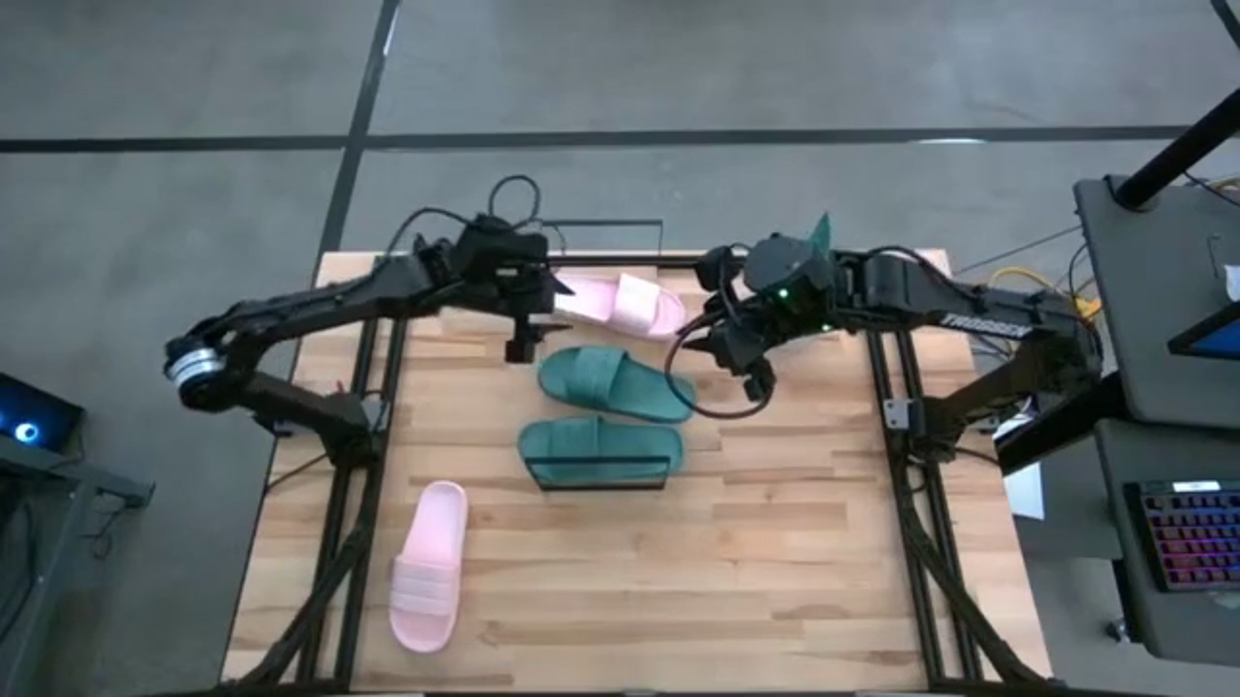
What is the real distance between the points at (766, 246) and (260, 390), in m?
0.620
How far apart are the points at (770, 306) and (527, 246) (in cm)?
36.8
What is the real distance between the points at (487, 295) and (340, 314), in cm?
18.6
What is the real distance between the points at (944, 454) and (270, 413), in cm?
94.2
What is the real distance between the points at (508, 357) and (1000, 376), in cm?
64.4
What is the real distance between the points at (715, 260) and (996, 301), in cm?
28.8
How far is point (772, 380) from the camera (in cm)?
74.8
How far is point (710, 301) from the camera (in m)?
0.726
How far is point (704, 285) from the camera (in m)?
0.706
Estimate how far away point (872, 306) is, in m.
0.616
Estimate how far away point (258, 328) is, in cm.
66.5
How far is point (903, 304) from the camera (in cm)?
60.0
